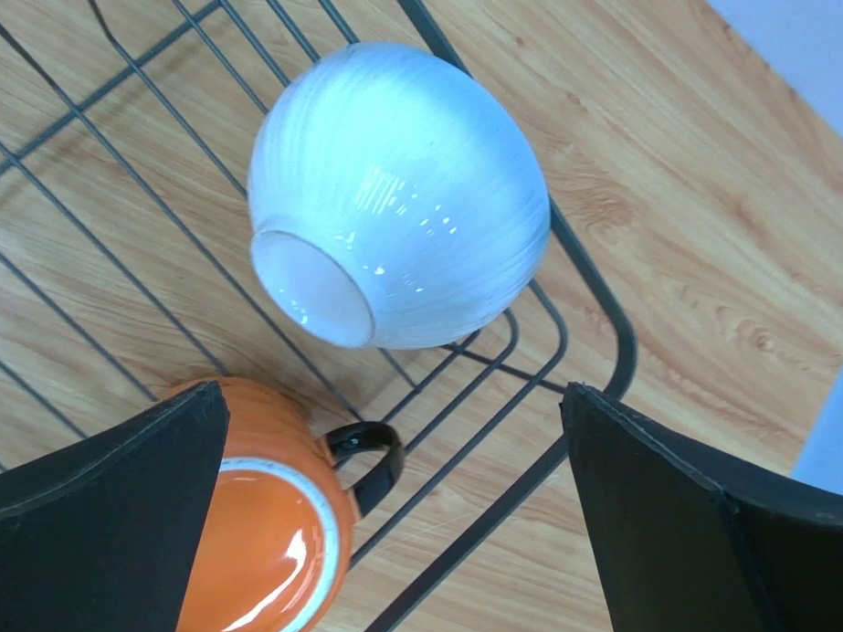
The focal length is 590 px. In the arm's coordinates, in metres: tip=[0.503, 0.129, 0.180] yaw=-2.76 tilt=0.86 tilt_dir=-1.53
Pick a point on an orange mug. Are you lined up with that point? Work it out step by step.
Orange mug: pixel (259, 549)
Spot straight below the gripper: (284, 336)
Gap right in the picture ~ -0.028 m
Gap up in the picture ~ -0.058 m
Picture right, in the arm's axes = (cos(yaw), sin(yaw)) = (cos(-2.76), sin(-2.76)) = (-0.928, -0.372)
Picture up, in the arm's axes = (-sin(yaw), cos(yaw)) = (0.372, -0.928)
Move = gap right * picture right + gap up * picture up = -0.028 * (-0.928, -0.372) + (-0.058) * (0.372, -0.928) = (0.004, 0.064) m
Goal = tip + move = (0.503, 0.129) + (0.004, 0.064) = (0.507, 0.193) m
Length of the move = sqrt(0.004**2 + 0.064**2) = 0.064 m
Lined up (within 0.02 m)? 0.064 >= 0.02, so no
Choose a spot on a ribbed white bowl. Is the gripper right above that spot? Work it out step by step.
Ribbed white bowl: pixel (396, 193)
Spot straight below the gripper: (284, 336)
Gap right in the picture ~ 0.013 m
Gap up in the picture ~ 0.055 m
Picture right, in the arm's axes = (cos(yaw), sin(yaw)) = (cos(-2.76), sin(-2.76)) = (-0.928, -0.372)
Picture up, in the arm's axes = (-sin(yaw), cos(yaw)) = (0.372, -0.928)
Move = gap right * picture right + gap up * picture up = 0.013 * (-0.928, -0.372) + 0.055 * (0.372, -0.928) = (0.008, -0.056) m
Goal = tip + move = (0.503, 0.129) + (0.008, -0.056) = (0.511, 0.073) m
Length of the move = sqrt(0.008**2 + (-0.056)**2) = 0.057 m
Lined up (within 0.02 m)? 0.057 >= 0.02, so no
